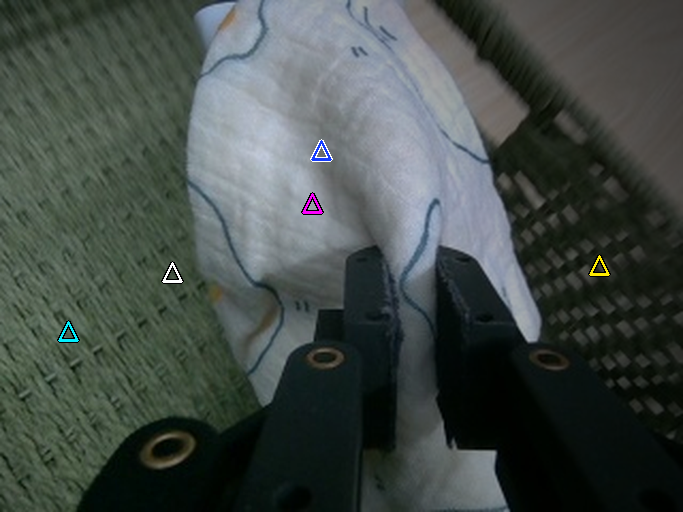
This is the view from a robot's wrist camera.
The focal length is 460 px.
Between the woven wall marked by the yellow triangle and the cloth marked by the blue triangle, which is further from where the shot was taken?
The woven wall.
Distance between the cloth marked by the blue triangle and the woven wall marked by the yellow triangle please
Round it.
6 in.
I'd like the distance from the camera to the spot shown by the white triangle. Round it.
9 in.
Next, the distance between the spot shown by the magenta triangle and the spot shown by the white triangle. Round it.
6 in.
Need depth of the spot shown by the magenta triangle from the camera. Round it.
4 in.
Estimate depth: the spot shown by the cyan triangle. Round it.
8 in.
